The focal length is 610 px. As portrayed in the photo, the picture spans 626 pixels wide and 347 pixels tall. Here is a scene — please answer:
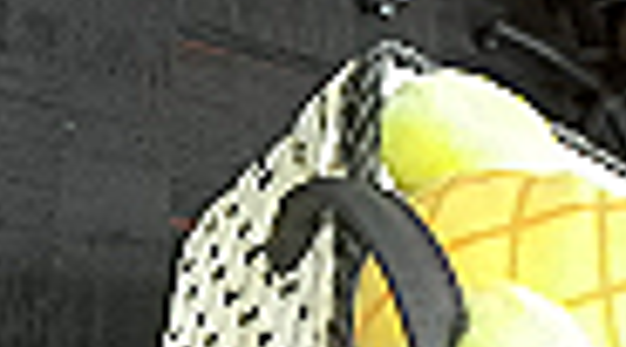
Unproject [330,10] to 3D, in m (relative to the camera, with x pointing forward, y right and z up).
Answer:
(1.308, 0.037, 0.335)

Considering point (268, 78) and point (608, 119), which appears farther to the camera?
point (608, 119)

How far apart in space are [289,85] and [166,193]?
34.5 centimetres

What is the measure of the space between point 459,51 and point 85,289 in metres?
1.047

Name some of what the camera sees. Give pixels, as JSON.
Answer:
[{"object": "dark curved handle", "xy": [398, 268]}]

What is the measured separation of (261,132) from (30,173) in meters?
0.391

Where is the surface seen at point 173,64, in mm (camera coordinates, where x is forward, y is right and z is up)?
(1056, -231, 179)

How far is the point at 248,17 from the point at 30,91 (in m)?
0.433

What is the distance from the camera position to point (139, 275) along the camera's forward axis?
890mm

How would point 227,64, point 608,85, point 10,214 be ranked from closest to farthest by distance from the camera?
point 10,214, point 227,64, point 608,85

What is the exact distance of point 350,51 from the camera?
4.280 feet

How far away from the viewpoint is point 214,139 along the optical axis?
1045 mm

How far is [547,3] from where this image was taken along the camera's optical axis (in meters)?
1.797

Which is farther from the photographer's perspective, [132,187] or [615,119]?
[615,119]

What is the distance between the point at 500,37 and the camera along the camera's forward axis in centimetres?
150.6

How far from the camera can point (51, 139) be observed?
896 mm

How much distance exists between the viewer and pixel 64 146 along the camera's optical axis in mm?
904

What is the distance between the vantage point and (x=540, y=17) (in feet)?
5.830
